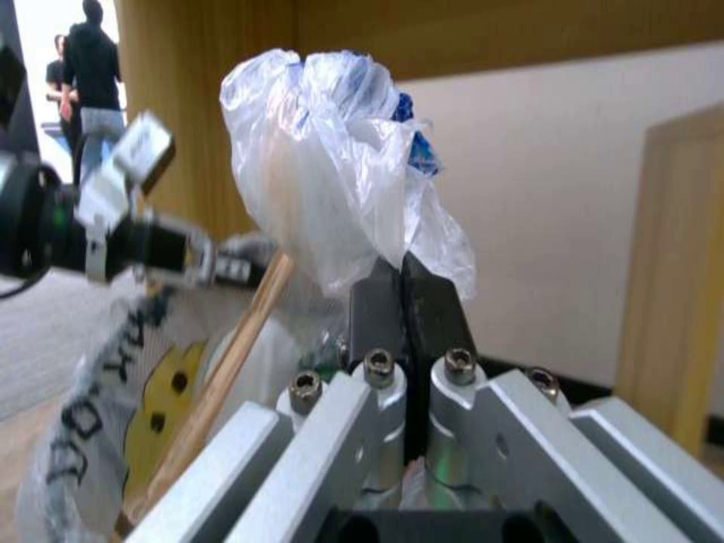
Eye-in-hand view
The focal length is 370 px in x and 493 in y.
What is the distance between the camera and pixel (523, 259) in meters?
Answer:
0.871
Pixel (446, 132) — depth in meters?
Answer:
0.897
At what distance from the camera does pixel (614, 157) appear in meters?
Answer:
0.737
